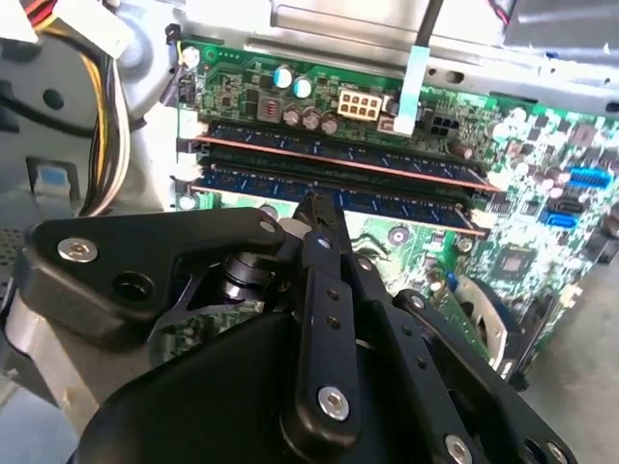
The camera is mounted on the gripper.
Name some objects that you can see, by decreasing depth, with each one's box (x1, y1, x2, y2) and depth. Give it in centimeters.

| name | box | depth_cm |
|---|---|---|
| white plastic connector | [559, 284, 583, 308] | 23.2 |
| green expansion card | [178, 42, 619, 357] | 20.5 |
| black cable | [0, 94, 92, 139] | 19.2 |
| black cable | [78, 116, 101, 217] | 19.2 |
| white plastic connector | [471, 209, 498, 229] | 19.2 |
| black cable | [159, 65, 187, 106] | 17.8 |
| blue RAM stick | [193, 166, 483, 235] | 17.8 |
| white plastic connector | [338, 89, 382, 121] | 17.2 |
| black cable | [44, 30, 102, 63] | 17.2 |
| black cable | [415, 0, 443, 47] | 15.8 |

